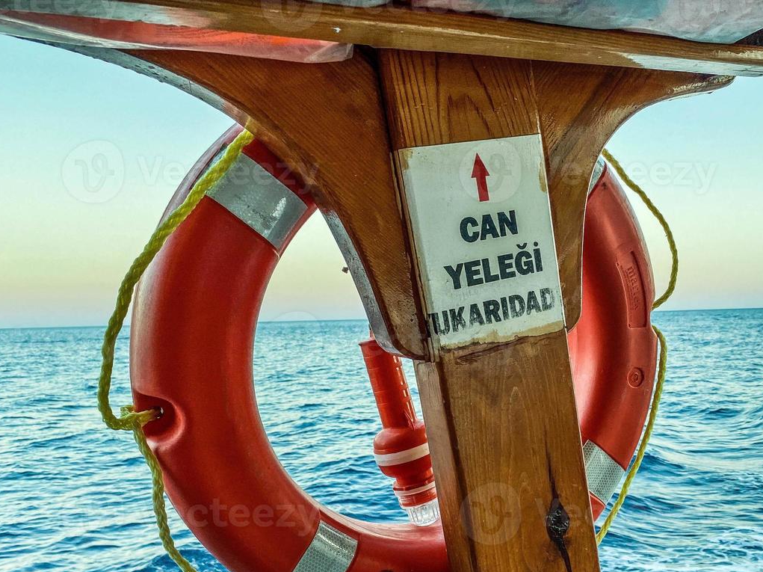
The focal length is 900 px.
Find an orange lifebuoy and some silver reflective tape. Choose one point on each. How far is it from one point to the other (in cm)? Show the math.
Orange lifebuoy: pixel (236, 439), depth ≈ 123.4 cm
Silver reflective tape: pixel (259, 200), depth ≈ 122.5 cm
Offset across the image ≈ 32.8 cm
Depth offset = 123.4 - 122.5 = 0.9 cm
Straight-line distance = √(offset across the image² + depth offset²) = √(32.8² + 0.9²) = 32.8 cm
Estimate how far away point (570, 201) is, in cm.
111.6
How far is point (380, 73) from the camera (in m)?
0.962
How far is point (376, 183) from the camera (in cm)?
98.3
